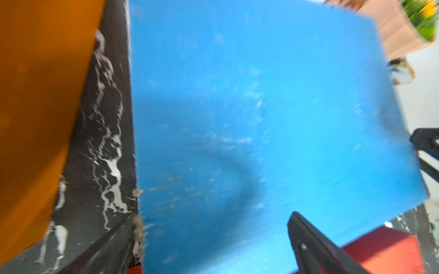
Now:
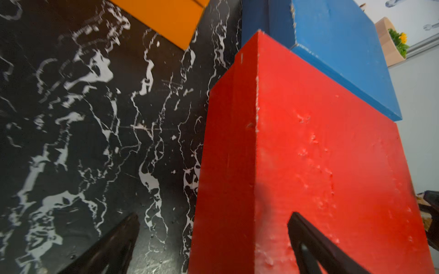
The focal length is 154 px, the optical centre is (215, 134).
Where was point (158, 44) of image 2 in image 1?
out of view
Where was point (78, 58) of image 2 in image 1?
out of view
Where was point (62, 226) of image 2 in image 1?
out of view
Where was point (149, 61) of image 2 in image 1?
out of view
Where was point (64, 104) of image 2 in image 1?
out of view
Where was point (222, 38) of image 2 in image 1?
[111, 160]
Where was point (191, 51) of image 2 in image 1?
[53, 227]
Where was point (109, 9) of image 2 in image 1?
out of view
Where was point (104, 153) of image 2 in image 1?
out of view
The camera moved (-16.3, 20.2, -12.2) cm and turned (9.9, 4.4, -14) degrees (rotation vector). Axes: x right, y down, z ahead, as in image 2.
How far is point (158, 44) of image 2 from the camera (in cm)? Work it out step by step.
Same point in image 1: out of view, so can't triangulate
Depth by eye ~ 23.0 cm
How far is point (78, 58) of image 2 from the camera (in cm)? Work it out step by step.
Same point in image 1: out of view, so can't triangulate
Depth by eye ~ 17.8 cm
